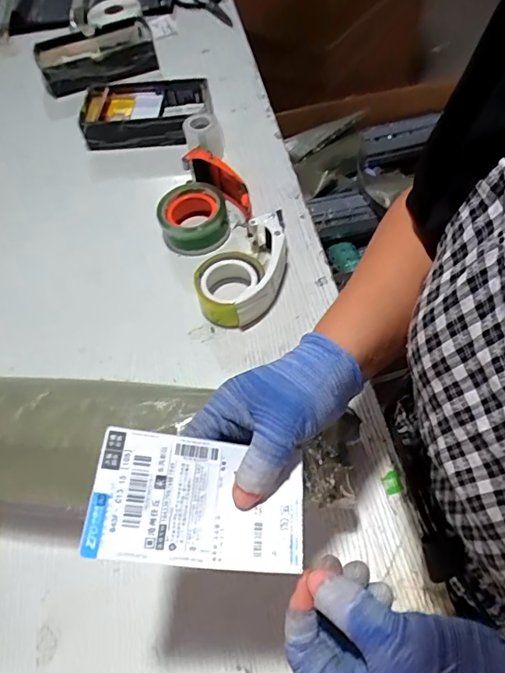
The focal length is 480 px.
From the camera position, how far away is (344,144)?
115.7 cm

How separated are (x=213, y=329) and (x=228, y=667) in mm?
348

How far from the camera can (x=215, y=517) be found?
30.3cm

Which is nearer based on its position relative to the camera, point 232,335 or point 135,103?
point 232,335

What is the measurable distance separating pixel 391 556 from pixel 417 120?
3.653ft

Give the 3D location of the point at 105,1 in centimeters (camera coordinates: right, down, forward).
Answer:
(-29.6, -67.6, 95.5)

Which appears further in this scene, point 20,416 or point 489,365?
point 20,416

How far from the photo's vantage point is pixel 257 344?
59.2 cm

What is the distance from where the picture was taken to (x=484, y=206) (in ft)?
0.811

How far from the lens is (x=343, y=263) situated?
1.035 m

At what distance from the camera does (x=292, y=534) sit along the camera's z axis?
11.84 inches

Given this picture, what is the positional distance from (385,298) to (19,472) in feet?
1.176

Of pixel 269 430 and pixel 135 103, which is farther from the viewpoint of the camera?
pixel 135 103

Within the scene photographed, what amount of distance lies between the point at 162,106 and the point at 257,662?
808 millimetres

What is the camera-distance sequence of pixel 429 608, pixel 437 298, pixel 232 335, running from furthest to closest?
pixel 232 335, pixel 429 608, pixel 437 298

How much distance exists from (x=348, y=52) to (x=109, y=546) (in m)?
1.500

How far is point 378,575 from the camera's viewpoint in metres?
0.444

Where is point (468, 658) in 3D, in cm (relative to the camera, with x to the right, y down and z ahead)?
(11.1, 16.5, 24.6)

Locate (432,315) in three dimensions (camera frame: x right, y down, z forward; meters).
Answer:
(0.103, -0.012, 0.271)

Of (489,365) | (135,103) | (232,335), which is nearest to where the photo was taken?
(489,365)

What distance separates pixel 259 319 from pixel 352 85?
4.087 ft

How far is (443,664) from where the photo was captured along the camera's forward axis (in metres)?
0.242

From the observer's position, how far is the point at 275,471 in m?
0.300
